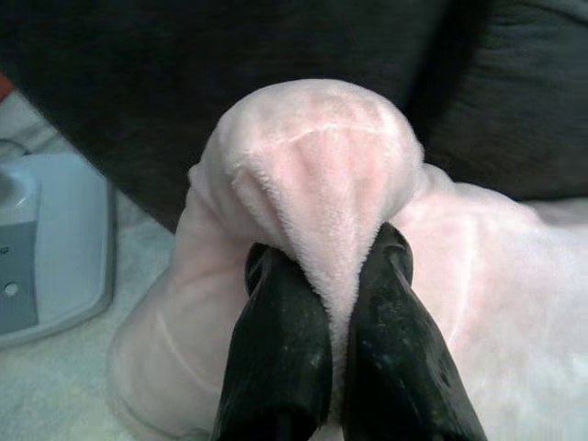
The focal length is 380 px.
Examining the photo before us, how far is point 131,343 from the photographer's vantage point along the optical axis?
145 millimetres

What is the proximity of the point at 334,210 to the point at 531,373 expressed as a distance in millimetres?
92

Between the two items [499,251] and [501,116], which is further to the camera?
[501,116]

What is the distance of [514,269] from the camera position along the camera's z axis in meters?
0.127

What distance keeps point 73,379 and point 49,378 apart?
0.088ft

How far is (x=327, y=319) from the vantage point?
0.207 ft

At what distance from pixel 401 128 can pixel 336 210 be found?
2.6 cm

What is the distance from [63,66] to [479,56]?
18.6 centimetres

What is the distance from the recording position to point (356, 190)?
6.9 centimetres

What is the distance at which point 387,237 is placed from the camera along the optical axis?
7.4cm

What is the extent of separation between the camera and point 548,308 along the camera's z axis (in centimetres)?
12.1

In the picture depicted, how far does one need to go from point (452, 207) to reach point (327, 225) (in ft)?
0.291

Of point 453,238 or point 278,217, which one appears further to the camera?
point 453,238

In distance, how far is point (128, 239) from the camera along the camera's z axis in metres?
0.496

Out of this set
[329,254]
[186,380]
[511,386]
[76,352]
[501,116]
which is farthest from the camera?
[76,352]

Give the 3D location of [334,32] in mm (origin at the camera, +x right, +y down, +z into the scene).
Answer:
(16, -73, 148)

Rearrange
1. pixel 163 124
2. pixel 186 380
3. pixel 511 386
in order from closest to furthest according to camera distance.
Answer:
pixel 511 386
pixel 186 380
pixel 163 124

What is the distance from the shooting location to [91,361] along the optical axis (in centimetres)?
43.6

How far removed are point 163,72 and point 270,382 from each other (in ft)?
0.522

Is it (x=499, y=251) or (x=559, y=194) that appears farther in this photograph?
(x=559, y=194)

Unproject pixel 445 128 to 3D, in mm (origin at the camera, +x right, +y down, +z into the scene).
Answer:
(75, -44, 187)

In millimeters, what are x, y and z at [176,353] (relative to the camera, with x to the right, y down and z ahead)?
(-43, 50, 136)

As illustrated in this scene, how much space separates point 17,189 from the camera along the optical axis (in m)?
0.467
